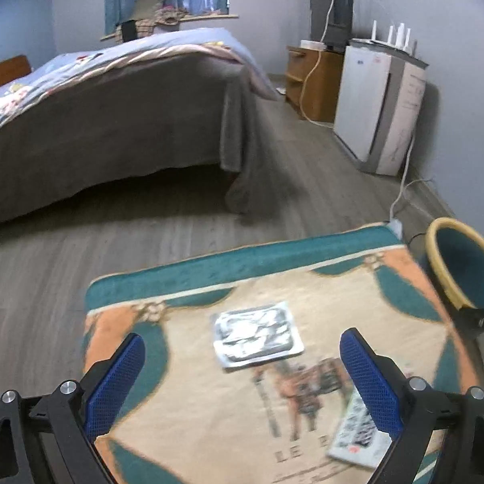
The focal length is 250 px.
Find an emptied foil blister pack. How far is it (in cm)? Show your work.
Position in the image: (260, 334)
Opposite edges: (213, 344), (295, 325)
Size in the image = √((295 − 213)² + (344 − 325)²) = 84 px
Physical size ≈ 10.0 cm
Depth = focal length × physical size / size in the image = 250 × 10.0 / 84 = 29.8 cm
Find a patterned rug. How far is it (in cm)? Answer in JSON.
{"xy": [195, 446], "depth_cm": 20.3}
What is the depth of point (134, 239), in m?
0.69
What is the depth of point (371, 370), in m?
0.08
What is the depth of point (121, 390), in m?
0.08
